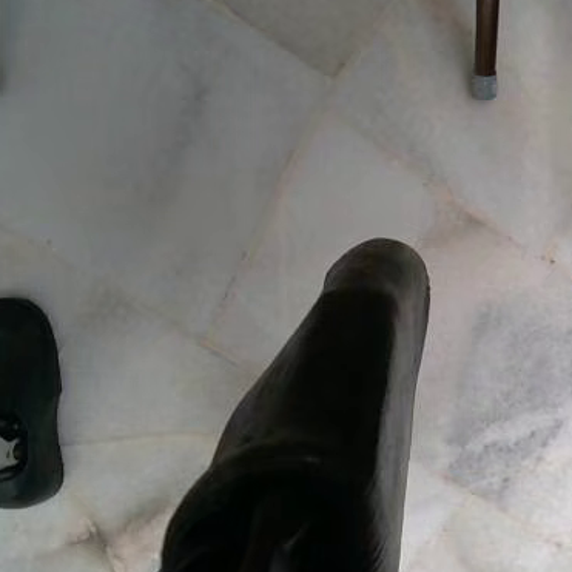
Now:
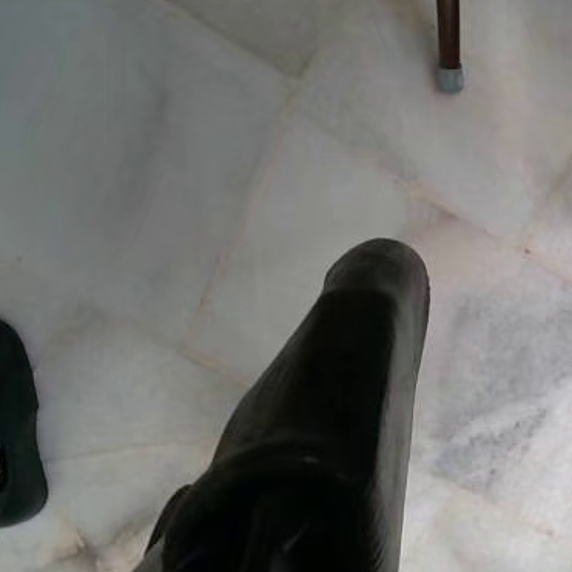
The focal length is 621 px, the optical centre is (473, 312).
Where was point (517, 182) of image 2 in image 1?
[545, 192]
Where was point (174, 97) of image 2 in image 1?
[211, 91]
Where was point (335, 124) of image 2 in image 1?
[367, 125]
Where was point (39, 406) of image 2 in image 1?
[62, 389]
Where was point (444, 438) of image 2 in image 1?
[459, 444]
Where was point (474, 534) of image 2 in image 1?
[483, 541]
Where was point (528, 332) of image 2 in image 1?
[548, 342]
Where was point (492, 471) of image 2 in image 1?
[505, 479]
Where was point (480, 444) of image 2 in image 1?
[494, 452]
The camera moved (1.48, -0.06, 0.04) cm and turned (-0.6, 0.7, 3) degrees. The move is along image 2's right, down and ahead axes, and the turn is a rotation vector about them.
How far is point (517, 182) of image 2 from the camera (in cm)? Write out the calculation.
Match in image 1: (545, 192)
Lens distortion: small
With the camera's turn undone = (545, 192) rotated by (0.6, -0.7, -3) degrees = (531, 182)
Parallax in x = 531 - 517 = 14 px
Pixels from centre = 531 - 473 = 58 px
Depth = (focal length · move right - pixels from centre · move ahead) / parallax = (621 · 1.48 - 58 · 0.04) / 14 = (919.08 - 2.32) / 14 = 916.76 / 14 = 65.5 cm
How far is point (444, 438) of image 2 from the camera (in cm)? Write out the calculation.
Match in image 1: (459, 444)
Lens distortion: small
With the camera's turn undone = (459, 444) rotated by (0.6, -0.7, -3) degrees = (458, 438)
Parallax in x = 458 - 444 = 14 px
Pixels from centre = 458 - 473 = -15 px
Depth = (focal length · move right - pixels from centre · move ahead) / parallax = (621 · 1.48 - (-15) · 0.04) / 14 = (919.08 - (-0.6)) / 14 = 919.68 / 14 = 65.7 cm
